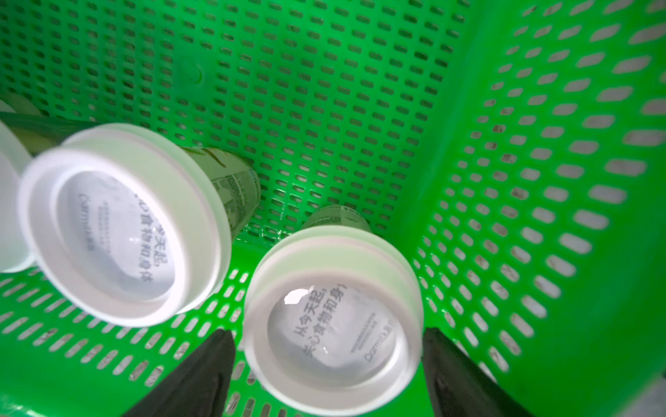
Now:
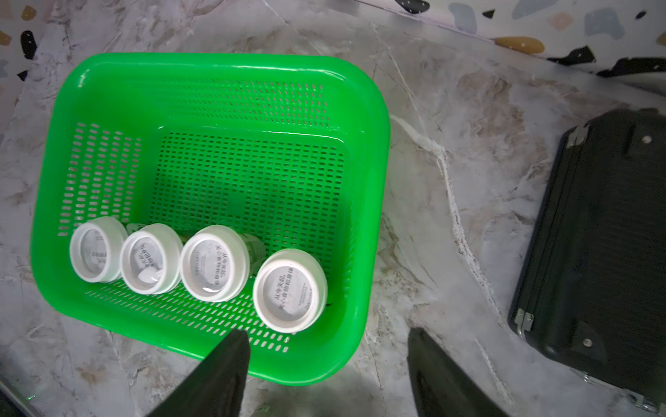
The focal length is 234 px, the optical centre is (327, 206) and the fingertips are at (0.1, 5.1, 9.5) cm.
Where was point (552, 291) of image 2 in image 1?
out of view
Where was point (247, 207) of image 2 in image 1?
[221, 88]
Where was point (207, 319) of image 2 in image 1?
[137, 335]
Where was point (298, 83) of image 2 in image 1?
out of view
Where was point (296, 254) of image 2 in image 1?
[357, 244]
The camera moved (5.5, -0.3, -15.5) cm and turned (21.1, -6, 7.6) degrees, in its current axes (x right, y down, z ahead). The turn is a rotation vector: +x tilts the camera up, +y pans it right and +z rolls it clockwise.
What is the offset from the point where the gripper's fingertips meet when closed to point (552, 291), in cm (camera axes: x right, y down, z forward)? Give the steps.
In image 1: out of view, so can't triangulate
Depth by eye ~ 20.2 cm
Right of the camera ~ 19.5 cm
Down from the camera ~ 6.8 cm
Offset = (right, down, depth) - fingertips = (19.5, 6.8, 20.2) - (0.1, 5.1, 9.5) = (19.4, 1.7, 10.7) cm
Between the fingers? no
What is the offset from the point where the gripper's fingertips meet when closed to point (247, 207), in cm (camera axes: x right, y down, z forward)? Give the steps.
In image 1: (221, 88)
Lens distortion: small, but non-square pixels can throw off triangulation
Depth by eye ~ 31.2 cm
Right of the camera = (x - centre x) * depth / focal length = (247 - 327) * 31.2 / 234 = -10.7 cm
Down from the camera = (y - centre y) * depth / focal length = (207 - 206) * 31.2 / 234 = 0.1 cm
Offset = (right, down, depth) - fingertips = (-10.7, 0.1, 31.2) - (0.1, 5.1, 9.5) = (-10.8, -5.0, 21.7) cm
Between the fingers? no
